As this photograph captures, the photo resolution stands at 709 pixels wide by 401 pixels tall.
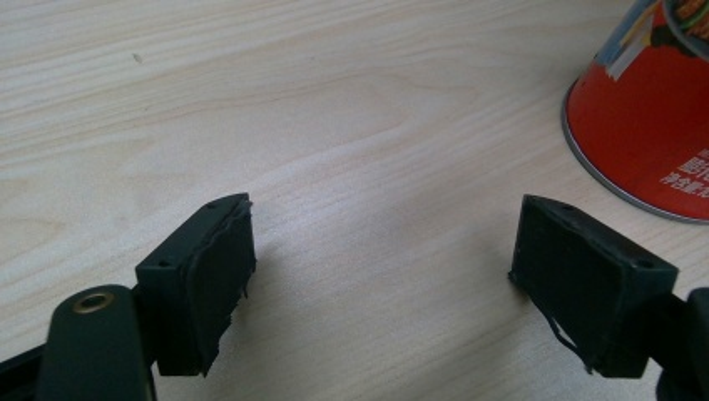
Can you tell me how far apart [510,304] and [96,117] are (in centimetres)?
15.3

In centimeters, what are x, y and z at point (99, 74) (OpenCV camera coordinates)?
(-10.1, -5.0, 14.2)

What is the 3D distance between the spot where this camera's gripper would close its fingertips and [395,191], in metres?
0.012

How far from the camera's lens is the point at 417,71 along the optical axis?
0.470 feet

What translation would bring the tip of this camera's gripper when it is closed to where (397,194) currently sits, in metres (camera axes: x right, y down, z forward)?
(0.004, -0.009, 0.003)

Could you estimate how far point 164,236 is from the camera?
109 millimetres

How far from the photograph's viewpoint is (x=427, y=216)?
0.371 ft

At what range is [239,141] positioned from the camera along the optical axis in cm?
12.6

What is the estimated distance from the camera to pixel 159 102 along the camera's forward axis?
5.31 inches

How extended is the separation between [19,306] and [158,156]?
0.056 metres

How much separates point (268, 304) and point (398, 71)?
100mm

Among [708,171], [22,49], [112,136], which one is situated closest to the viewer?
[708,171]

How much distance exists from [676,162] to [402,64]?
0.309 ft

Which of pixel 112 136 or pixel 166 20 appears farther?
pixel 166 20

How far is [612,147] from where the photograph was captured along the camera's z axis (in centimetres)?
11.1

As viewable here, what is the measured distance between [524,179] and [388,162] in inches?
1.77

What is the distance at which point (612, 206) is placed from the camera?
0.376 ft

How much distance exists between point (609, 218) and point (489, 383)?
6.5 cm

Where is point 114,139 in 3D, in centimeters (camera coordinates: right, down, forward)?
(-8.4, -2.2, 12.7)

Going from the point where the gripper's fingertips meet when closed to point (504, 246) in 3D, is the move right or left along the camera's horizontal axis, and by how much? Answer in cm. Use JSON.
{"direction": "right", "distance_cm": 3.5}

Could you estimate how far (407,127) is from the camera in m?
0.130

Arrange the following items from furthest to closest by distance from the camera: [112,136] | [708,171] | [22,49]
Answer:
[22,49] → [112,136] → [708,171]

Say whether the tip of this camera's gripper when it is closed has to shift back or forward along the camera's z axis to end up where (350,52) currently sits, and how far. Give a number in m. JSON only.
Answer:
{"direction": "forward", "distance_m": 0.035}

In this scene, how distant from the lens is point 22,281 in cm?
10.2

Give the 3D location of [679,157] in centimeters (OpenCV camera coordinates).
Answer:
(8.7, -1.2, 9.7)

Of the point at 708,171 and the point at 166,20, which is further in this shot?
the point at 166,20

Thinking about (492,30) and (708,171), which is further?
(492,30)
